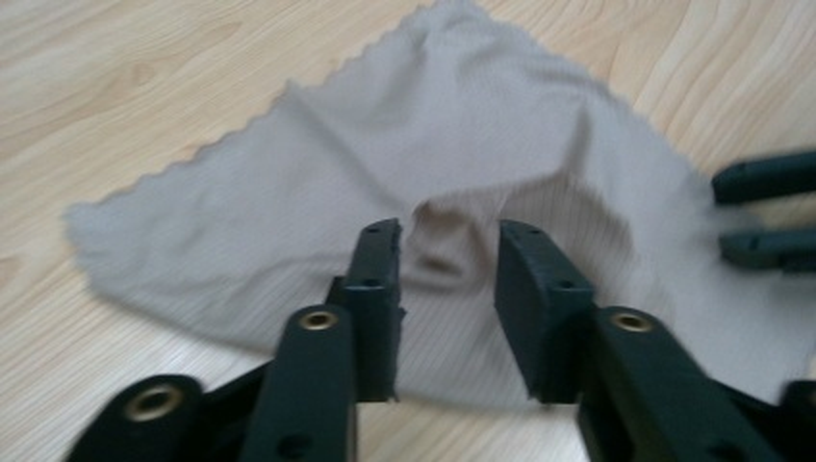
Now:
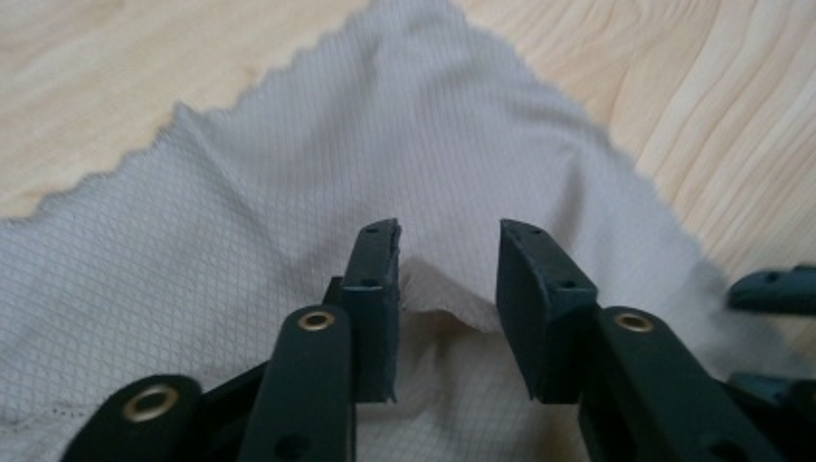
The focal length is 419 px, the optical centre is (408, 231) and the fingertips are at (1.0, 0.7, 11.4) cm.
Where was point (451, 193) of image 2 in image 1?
[488, 133]
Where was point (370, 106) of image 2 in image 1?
[421, 78]
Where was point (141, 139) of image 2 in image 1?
[261, 108]
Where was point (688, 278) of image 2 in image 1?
[682, 185]
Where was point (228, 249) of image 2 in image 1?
[329, 174]
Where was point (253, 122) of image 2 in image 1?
[338, 92]
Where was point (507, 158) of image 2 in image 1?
[529, 107]
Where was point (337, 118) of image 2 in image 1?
[398, 87]
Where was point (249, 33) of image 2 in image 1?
[330, 36]
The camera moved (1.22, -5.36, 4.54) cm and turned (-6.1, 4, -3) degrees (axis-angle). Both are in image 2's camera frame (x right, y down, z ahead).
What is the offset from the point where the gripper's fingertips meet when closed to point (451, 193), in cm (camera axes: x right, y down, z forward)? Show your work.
Match in image 1: (488, 133)
Lens distortion: small
With the camera's turn undone = (488, 133) rotated by (6.1, -4, 3) degrees = (466, 90)
Shift in y = 90 - 193 = -103 px
Pixels from centre = 90 - 231 = -141 px
Depth = (focal length × move down - pixels from centre × move ahead) / shift = (419 × (-5.36) - (-141) × 4.54) / (-103) = (-2245.84 - (-640.14)) / (-103) = -1605.7 / (-103) = 15.6 cm
Right of the camera = (x - centre x) × depth / focal length = (451 - 408) × 15.6 / 419 = 1.6 cm
Down from the camera = (y - centre y) × depth / focal length = (193 - 231) × 15.6 / 419 = -1.4 cm
From the fingertips = (right, down, depth) - fingertips = (1.6, -1.4, 15.6) - (1.0, 0.7, 11.4) = (0.6, -2.1, 4.2) cm
Is that point where the fingertips would close? no
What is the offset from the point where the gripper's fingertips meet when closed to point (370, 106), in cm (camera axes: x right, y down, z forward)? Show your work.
Match in image 1: (421, 78)
Lens distortion: small
With the camera's turn undone = (421, 78) rotated by (6.1, -4, 3) degrees = (401, 25)
Shift in y = 25 - 106 = -81 px
Pixels from centre = 25 - 231 = -206 px
Depth = (focal length × move down - pixels from centre × move ahead) / shift = (419 × (-5.36) - (-206) × 4.54) / (-81) = (-2245.84 - (-935.24)) / (-81) = -1310.6 / (-81) = 16.2 cm
Right of the camera = (x - centre x) × depth / focal length = (370 - 408) × 16.2 / 419 = -1.5 cm
Down from the camera = (y - centre y) × depth / focal length = (106 - 231) × 16.2 / 419 = -4.8 cm
From the fingertips = (right, down, depth) - fingertips = (-1.5, -4.8, 16.2) - (1.0, 0.7, 11.4) = (-2.5, -5.5, 4.8) cm
Is that point where the fingertips would close? no
